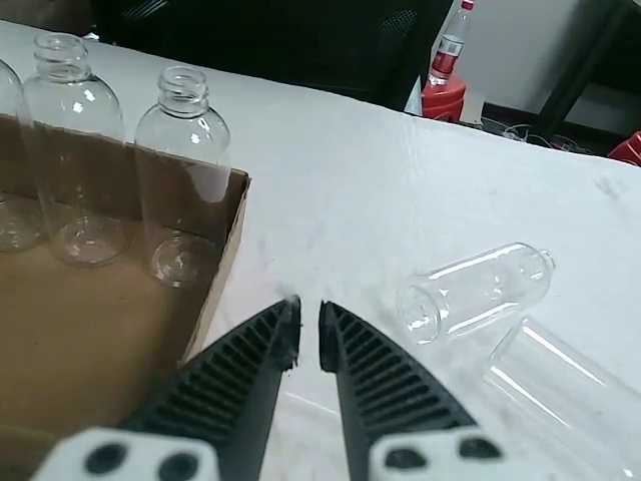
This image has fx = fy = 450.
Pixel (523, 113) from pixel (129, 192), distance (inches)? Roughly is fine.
94in.

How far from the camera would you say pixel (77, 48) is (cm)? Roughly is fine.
19cm.

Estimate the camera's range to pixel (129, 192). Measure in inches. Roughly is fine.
10in.

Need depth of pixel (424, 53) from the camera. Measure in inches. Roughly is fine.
24in.

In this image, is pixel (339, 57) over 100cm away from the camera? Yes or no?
No.

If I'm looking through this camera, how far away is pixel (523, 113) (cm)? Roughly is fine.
229cm.

